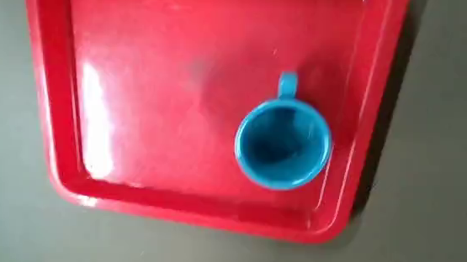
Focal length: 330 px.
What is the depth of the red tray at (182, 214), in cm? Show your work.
Actual size ~ 35.5 cm
Edge pixels: (39, 107), (394, 107)
Size in the image = 394 - 39 = 355 px
Distance = focal length * actual size / size in the image = 330 * 35.5 / 355 = 33.0 cm
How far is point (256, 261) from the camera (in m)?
0.40
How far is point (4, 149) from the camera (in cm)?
41.7
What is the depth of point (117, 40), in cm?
33.3
